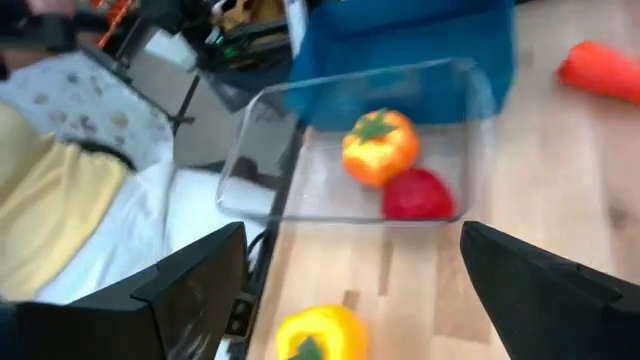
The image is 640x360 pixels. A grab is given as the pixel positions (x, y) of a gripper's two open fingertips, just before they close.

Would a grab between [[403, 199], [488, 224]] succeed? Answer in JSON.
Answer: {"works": false, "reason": "finger_hits_object"}

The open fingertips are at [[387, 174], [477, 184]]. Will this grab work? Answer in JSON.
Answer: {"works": false, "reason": "slips"}

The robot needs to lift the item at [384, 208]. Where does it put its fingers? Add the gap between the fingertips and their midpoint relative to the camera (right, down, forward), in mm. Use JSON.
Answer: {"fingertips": [[375, 206], [468, 215]], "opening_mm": 85, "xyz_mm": [87, 26, 300]}

